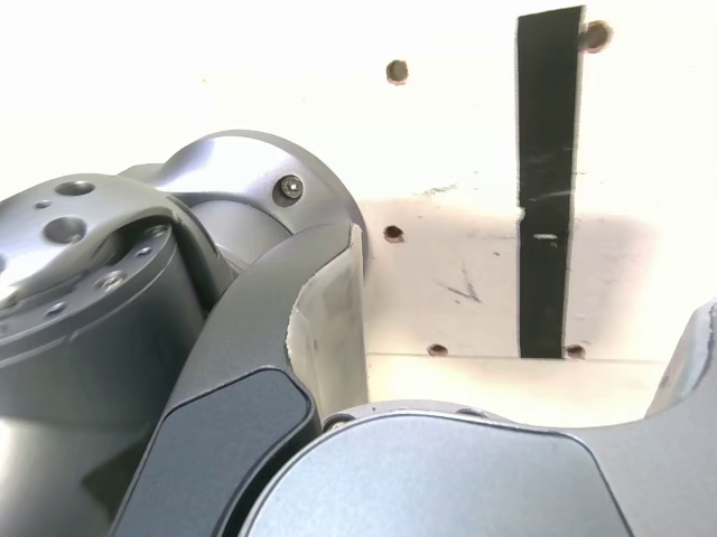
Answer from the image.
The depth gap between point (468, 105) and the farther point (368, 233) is 39mm.
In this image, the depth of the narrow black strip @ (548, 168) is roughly 164mm.
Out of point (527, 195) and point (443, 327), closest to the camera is point (527, 195).
